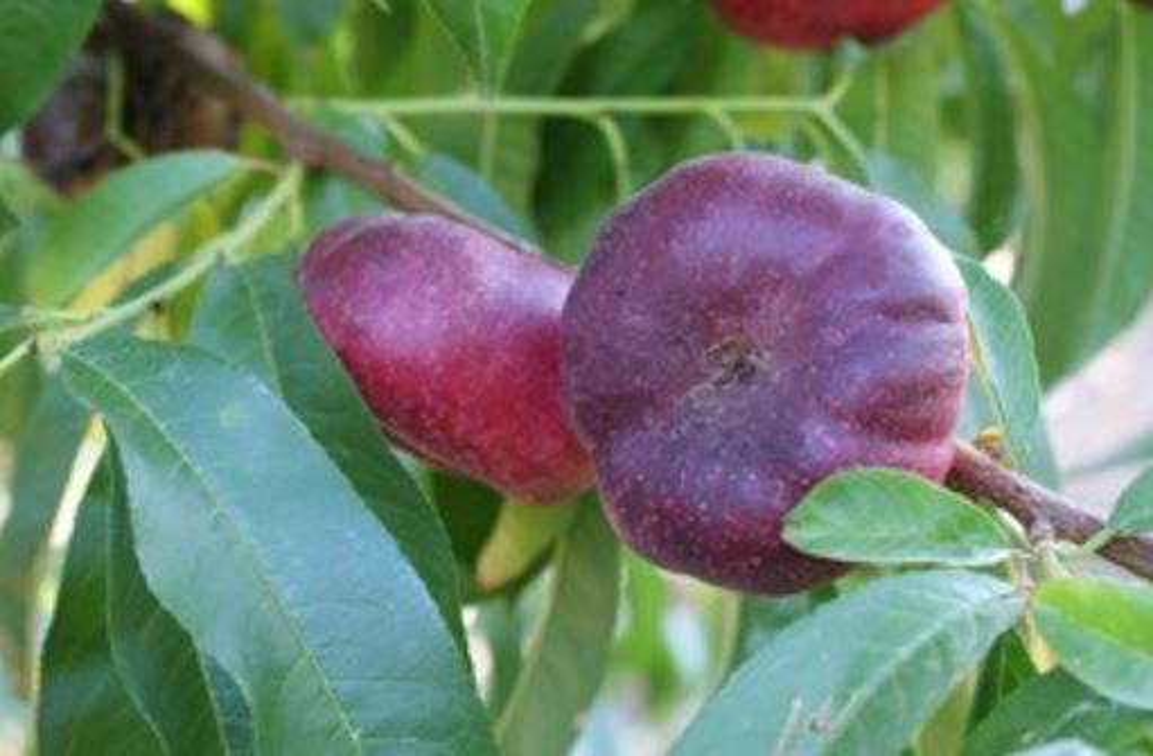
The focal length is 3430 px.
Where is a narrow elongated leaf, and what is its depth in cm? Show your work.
Location: (326, 405)
Edges: (222, 269), (461, 635)
Size in pixels = √((461 − 222)² + (635 − 269)²) = 437 px
True size ≈ 7.1 cm
Depth = focal length × true size / size in pixels = 3430 × 7.1 / 437 = 55.7 cm
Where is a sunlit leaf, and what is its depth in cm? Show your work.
Location: (894, 522)
Edges: (790, 513), (1011, 535)
Size in pixels = √((1011 − 790)² + (535 − 513)²) = 222 px
True size ≈ 3.1 cm
Depth = focal length × true size / size in pixels = 3430 × 3.1 / 222 = 47.9 cm
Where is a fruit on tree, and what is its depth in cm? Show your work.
Location: (757, 357)
Edges: (626, 538), (874, 195)
Size in pixels = √((874 − 626)² + (538 − 195)²) = 423 px
True size ≈ 6.4 cm
Depth = focal length × true size / size in pixels = 3430 × 6.4 / 423 = 51.9 cm
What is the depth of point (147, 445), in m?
0.511
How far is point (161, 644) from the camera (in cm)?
52.3
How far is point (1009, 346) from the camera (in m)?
0.533
